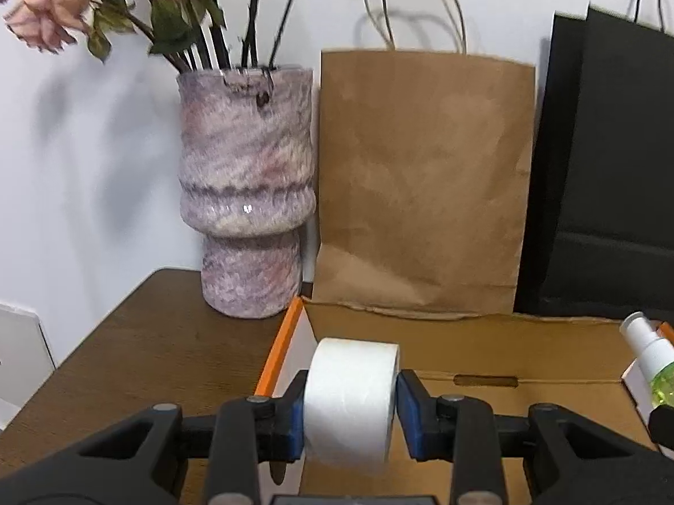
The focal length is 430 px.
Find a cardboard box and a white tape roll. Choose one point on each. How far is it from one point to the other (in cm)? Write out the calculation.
Cardboard box: at (516, 361), depth: about 34.7 cm
White tape roll: at (351, 376), depth: about 12.4 cm
Difference across the image: about 14.7 cm
Depth difference = 34.7 - 12.4 = 22.3 cm
Total distance = sqrt(difference across the image^2 + depth difference^2) = sqrt(14.7^2 + 22.3^2) = 26.7 cm
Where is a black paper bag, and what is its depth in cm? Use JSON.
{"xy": [655, 147], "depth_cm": 29.7}
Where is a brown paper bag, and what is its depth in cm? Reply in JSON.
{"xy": [427, 137], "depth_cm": 37.5}
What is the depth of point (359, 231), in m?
0.428
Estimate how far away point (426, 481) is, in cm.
26.4
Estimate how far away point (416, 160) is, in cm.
38.4
